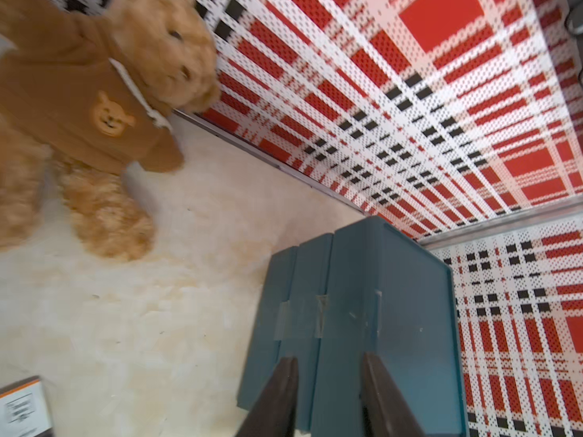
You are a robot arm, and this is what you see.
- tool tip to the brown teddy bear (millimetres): 314
